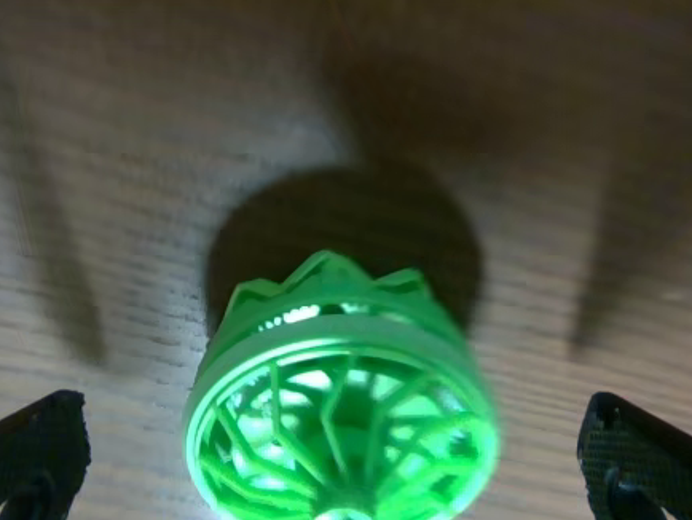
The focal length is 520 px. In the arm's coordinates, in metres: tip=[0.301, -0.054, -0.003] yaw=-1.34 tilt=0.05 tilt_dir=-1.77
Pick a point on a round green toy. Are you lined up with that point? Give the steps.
Round green toy: pixel (342, 413)
Spot straight below the gripper: (321, 420)
Error right in the picture ≈ 0.003 m
Error up in the picture ≈ 0.016 m
Picture right, in the arm's axes = (cos(yaw), sin(yaw)) = (cos(-1.34), sin(-1.34)) = (0.229, -0.973)
Picture up, in the arm's axes = (-sin(yaw), cos(yaw)) = (0.973, 0.229)
Move = error right · picture right + error up · picture up = 0.003 · (0.229, -0.973) + 0.016 · (0.973, 0.229) = (0.016, 0.001) m
New position = tip + move = (0.301, -0.054) + (0.016, 0.001) = (0.317, -0.053) m
Length of the move = √(0.016² + 0.001²) = 0.016 m
Lined up (within 0.02 m)? 0.016 < 0.02, so yes
